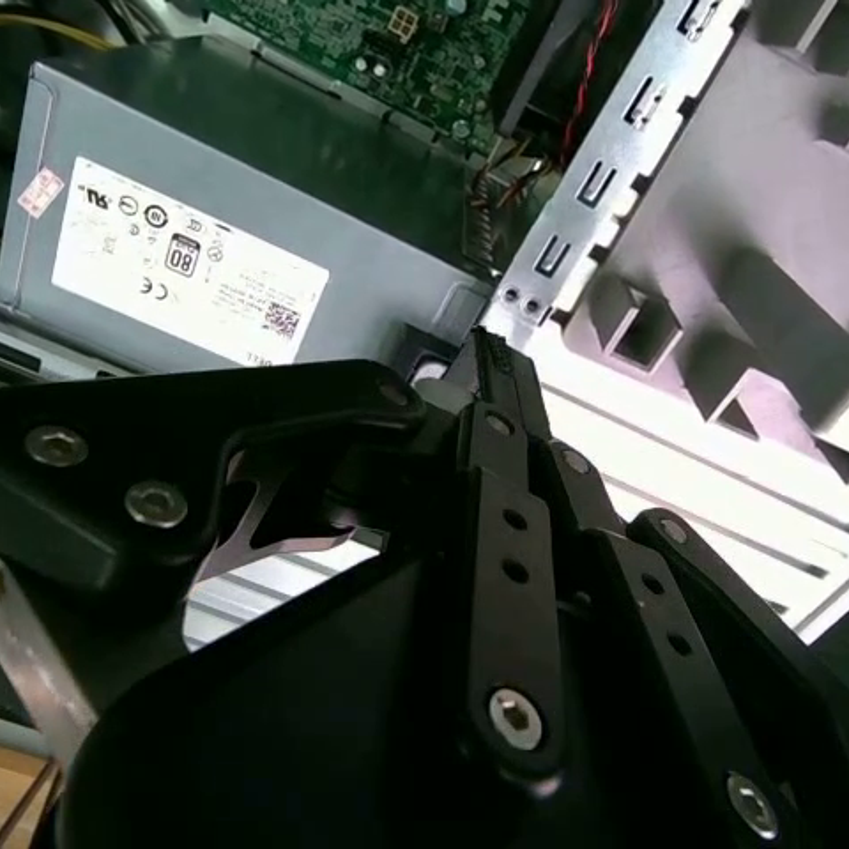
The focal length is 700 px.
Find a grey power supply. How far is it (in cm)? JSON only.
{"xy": [213, 213], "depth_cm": 20.3}
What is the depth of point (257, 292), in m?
0.215
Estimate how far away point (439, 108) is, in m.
0.316
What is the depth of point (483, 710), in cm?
6.3
